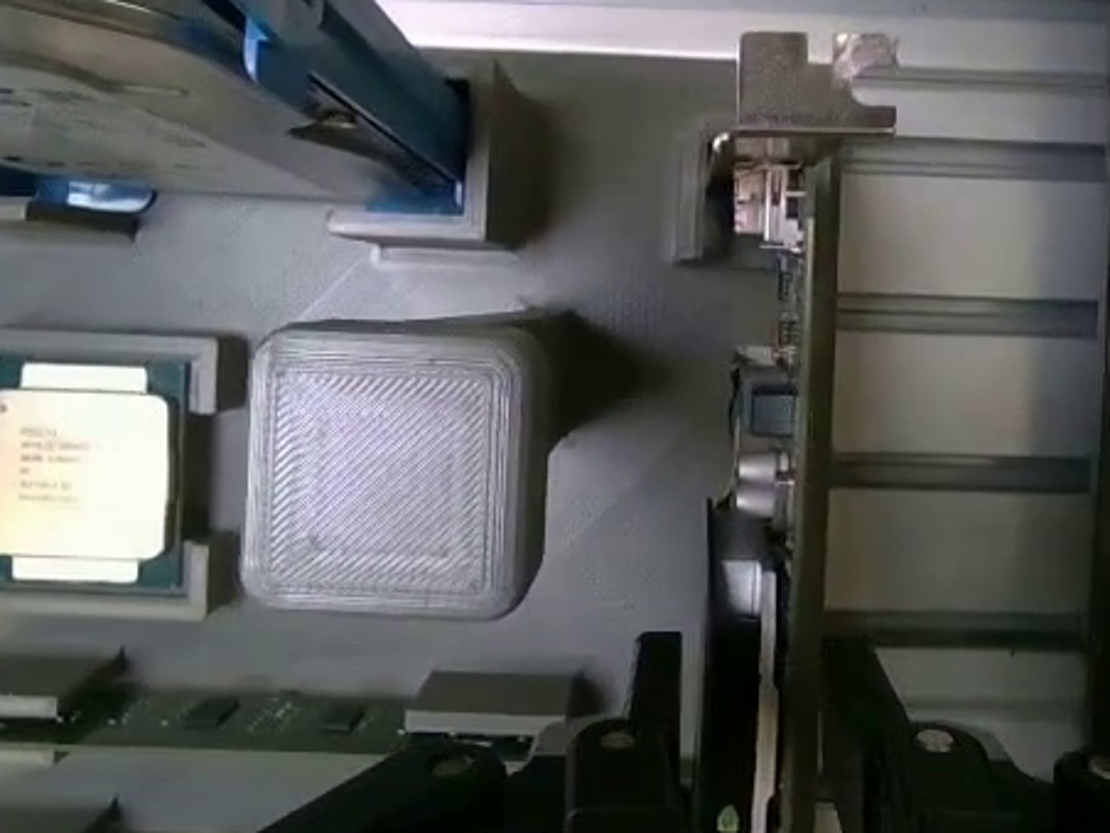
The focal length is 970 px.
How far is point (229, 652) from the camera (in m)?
0.231
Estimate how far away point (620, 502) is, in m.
0.235
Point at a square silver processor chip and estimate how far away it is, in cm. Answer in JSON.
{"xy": [77, 463], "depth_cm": 21.6}
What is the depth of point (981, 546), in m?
0.241
